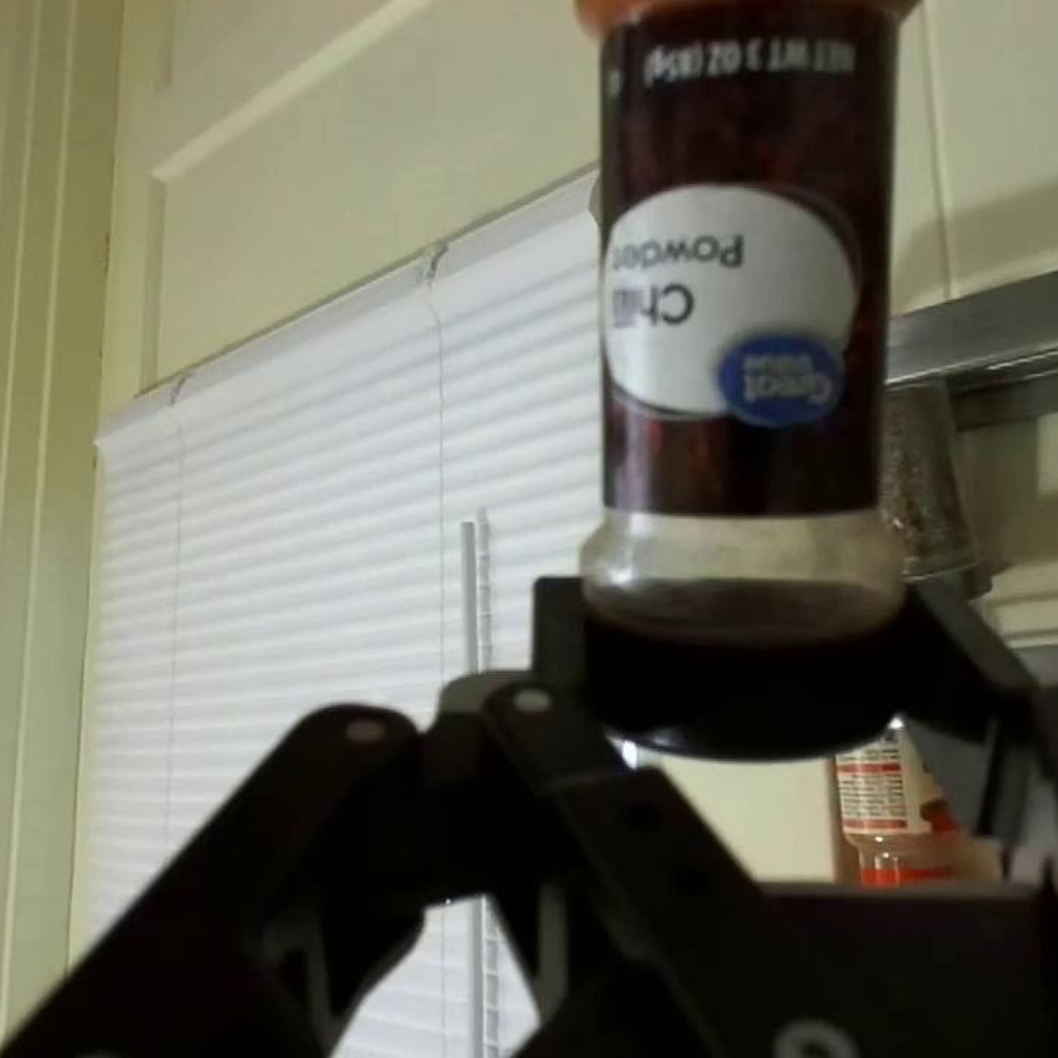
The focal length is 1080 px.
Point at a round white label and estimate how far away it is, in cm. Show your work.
Location: (726, 276)
Edges: (601, 287), (853, 318)
Apparent size = √((853 − 601)² + (318 − 287)²) = 254 px
Physical size ≈ 3.4 cm
Depth = focal length × physical size ÷ apparent size = 1080 × 3.4 ÷ 254 = 14.5 cm
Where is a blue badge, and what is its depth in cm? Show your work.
Location: (778, 372)
Edges: (717, 380), (842, 380)
Apparent size = 842 − 717 = 125 px
Physical size ≈ 1.7 cm
Depth = focal length × physical size ÷ apparent size = 1080 × 1.7 ÷ 125 = 14.7 cm
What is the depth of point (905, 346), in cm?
39.1
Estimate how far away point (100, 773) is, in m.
1.14
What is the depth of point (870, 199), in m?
0.14
